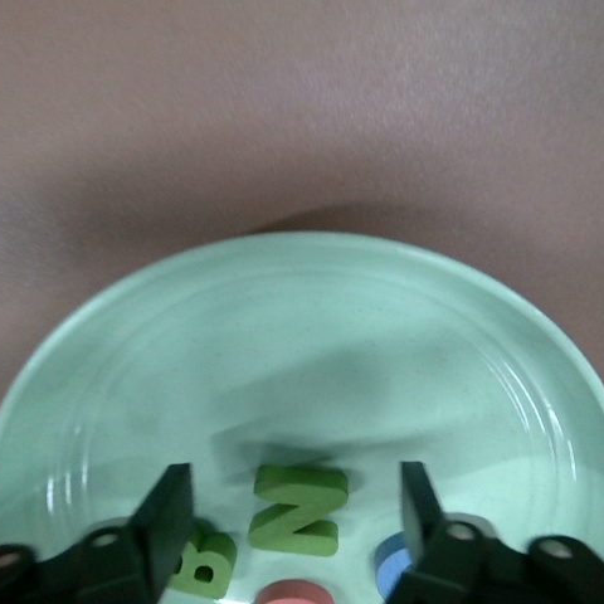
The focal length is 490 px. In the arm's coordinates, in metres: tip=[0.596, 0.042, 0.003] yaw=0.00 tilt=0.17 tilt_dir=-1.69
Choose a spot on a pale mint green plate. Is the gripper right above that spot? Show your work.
Pale mint green plate: at (301, 326)
Spot straight below the gripper: (295, 481)
Offset right in the image ≈ 0.003 m
Offset up in the image ≈ 0.054 m
Image right, in the arm's axes = (cos(yaw), sin(yaw)) = (cos(0.00), sin(0.00)) = (1.000, 0.000)
Image up, in the arm's axes = (-sin(yaw), cos(yaw)) = (0.000, 1.000)
Move = offset right · image right + offset up · image up = 0.003 · (1.000, 0.000) + 0.054 · (0.000, 1.000) = (0.003, 0.054) m
Goal = tip + move = (0.596, 0.042) + (0.003, 0.054) = (0.599, 0.096) m
Length of the move = √(0.003² + 0.054²) = 0.054 m
Lined up (within 0.02 m)? 0.054 ≥ 0.02, so no
